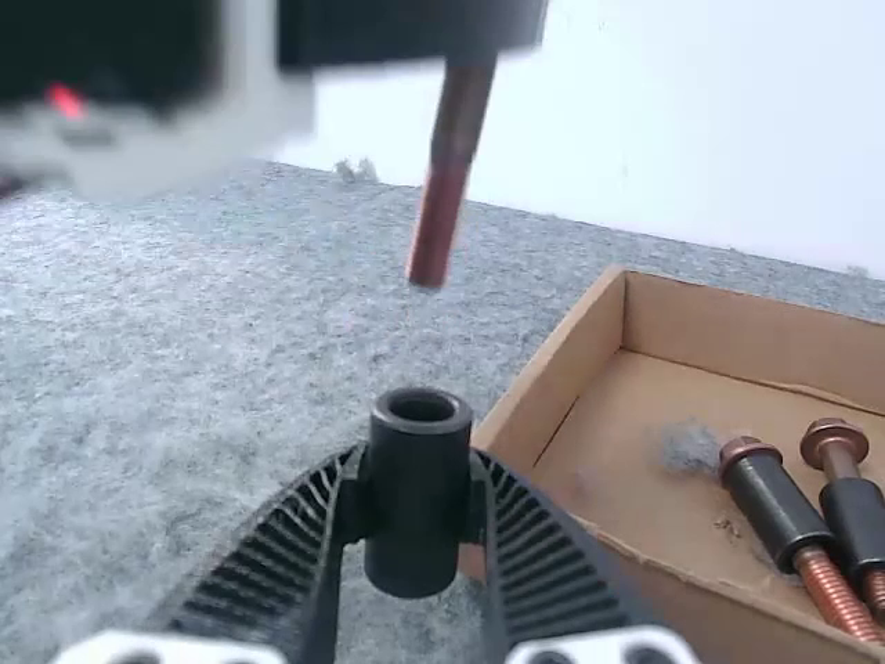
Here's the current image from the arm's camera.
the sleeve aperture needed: 0.7 inches
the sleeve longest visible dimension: 1.5 inches
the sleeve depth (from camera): 4.2 inches
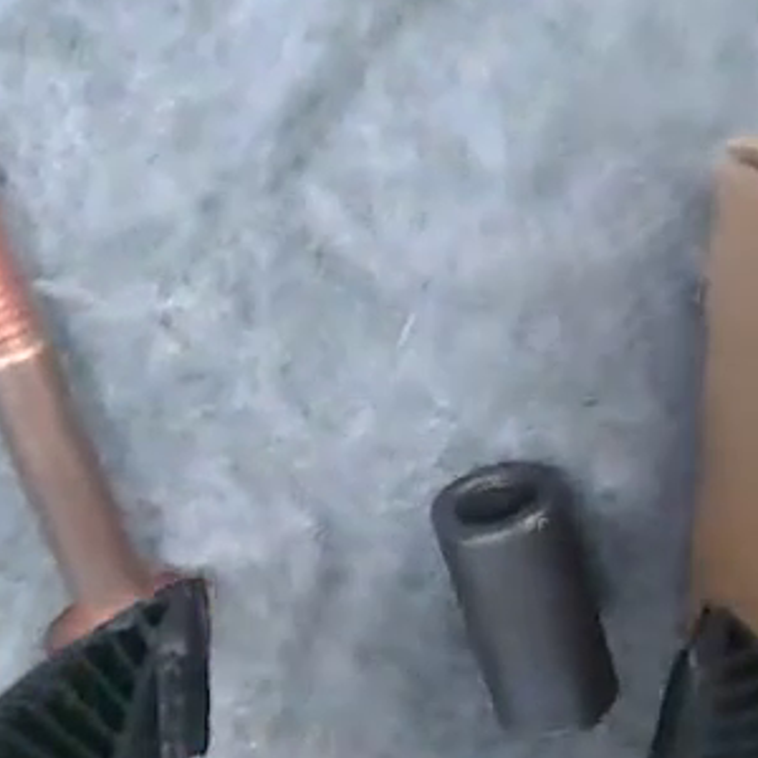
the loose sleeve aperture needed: 0.8 inches
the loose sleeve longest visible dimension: 1.5 inches
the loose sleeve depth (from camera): 6.0 inches
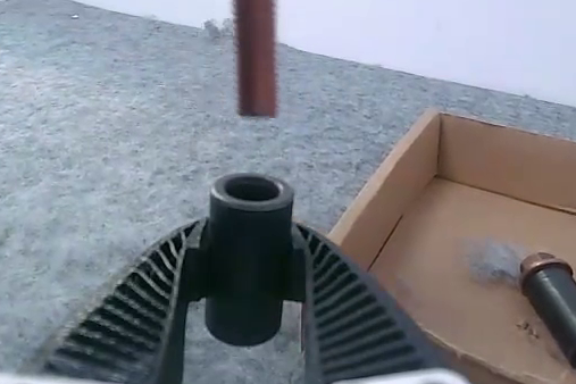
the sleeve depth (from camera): 4.5 inches
